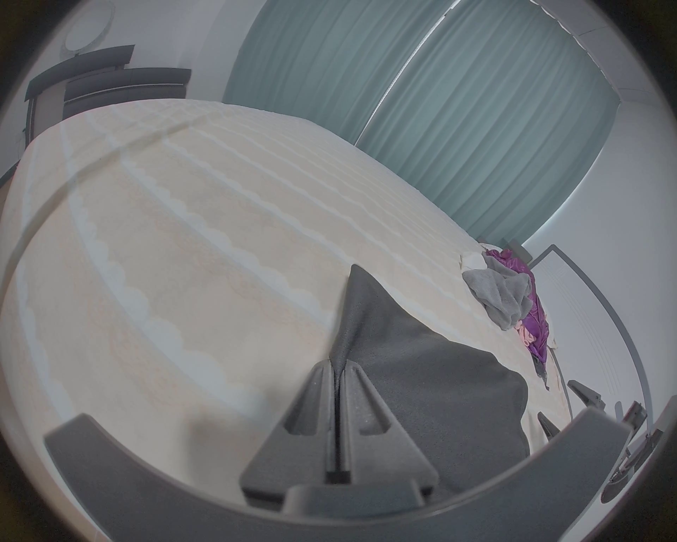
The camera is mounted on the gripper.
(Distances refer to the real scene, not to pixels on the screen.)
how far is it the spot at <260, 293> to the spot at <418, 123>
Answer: 1588 mm
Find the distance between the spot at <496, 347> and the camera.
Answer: 250 mm
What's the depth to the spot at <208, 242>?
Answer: 123 mm
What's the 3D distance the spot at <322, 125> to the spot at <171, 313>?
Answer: 1724 mm
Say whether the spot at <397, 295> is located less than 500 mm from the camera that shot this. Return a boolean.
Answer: true
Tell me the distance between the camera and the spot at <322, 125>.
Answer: 1278 mm
